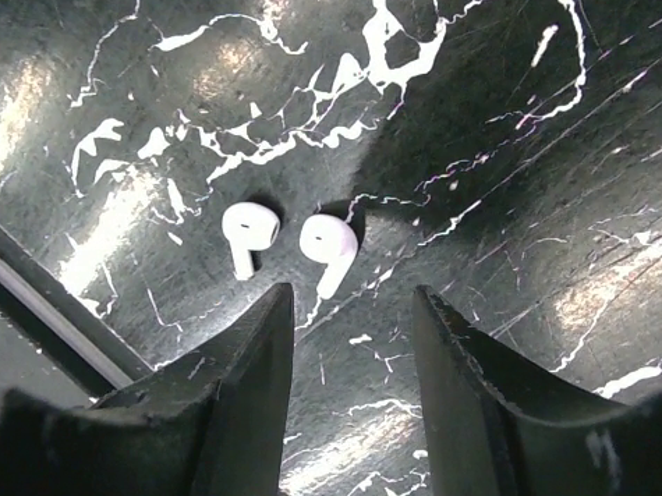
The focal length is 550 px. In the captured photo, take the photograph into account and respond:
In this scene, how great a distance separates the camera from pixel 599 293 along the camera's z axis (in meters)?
0.161

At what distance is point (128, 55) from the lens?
0.584 feet

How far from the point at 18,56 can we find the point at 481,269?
0.176m

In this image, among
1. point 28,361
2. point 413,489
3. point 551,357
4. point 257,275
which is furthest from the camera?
point 28,361

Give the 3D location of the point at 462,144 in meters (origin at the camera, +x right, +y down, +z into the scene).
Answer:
(0.038, -0.030, 0.155)

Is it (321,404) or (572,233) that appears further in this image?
(321,404)

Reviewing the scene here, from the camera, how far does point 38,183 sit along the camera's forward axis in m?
0.217

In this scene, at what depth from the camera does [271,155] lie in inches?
6.97

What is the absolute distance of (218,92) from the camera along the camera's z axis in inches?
6.83

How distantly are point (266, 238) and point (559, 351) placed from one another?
102 millimetres

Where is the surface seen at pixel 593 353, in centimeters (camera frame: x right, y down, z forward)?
(8.3, 3.3, 17.0)

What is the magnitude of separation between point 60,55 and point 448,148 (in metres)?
0.135

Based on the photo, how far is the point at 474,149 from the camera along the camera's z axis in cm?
15.4

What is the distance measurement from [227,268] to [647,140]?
0.467 ft

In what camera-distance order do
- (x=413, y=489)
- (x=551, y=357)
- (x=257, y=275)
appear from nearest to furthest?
(x=551, y=357)
(x=257, y=275)
(x=413, y=489)

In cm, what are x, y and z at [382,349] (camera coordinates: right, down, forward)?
(1.9, 3.6, 19.7)

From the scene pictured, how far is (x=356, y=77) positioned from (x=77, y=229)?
0.132 m

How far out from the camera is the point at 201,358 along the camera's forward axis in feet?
0.310

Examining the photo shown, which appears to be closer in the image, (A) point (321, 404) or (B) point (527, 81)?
(B) point (527, 81)

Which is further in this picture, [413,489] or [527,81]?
[413,489]

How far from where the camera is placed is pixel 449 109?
152 millimetres

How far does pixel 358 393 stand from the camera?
0.688 ft
